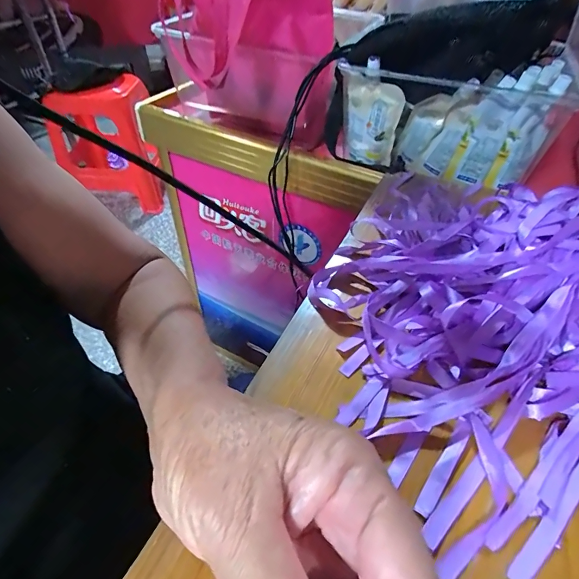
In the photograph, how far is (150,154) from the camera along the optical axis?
152.7 centimetres

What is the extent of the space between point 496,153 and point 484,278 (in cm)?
26.6

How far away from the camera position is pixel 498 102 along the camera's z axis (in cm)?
46.1

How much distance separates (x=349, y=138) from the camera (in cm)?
56.0

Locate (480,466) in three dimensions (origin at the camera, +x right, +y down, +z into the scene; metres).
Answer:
(0.116, 0.107, 0.229)

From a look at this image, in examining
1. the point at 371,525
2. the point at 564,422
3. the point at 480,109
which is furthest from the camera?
the point at 480,109

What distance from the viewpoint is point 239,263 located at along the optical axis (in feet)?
2.724

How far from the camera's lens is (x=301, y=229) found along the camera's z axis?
2.261 feet

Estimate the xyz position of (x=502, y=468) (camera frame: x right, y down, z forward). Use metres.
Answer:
(0.127, 0.107, 0.226)

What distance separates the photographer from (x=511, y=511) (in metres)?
0.212

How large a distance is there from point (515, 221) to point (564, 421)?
0.166m

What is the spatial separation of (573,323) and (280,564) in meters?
0.288

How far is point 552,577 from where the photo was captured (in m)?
0.191

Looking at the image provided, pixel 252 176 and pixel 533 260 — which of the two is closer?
pixel 533 260

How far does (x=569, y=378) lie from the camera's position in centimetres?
25.1

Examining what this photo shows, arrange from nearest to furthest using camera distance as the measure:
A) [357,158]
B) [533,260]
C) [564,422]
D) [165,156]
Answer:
[564,422]
[533,260]
[357,158]
[165,156]

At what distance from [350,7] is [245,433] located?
92.0 cm

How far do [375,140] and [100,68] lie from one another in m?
1.516

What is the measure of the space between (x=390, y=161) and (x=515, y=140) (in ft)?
0.517

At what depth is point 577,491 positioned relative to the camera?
0.218 metres

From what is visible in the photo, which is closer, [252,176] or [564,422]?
[564,422]

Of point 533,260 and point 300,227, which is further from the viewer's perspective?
point 300,227

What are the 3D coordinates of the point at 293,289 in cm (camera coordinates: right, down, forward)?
(0.7, 0.1, 78.7)
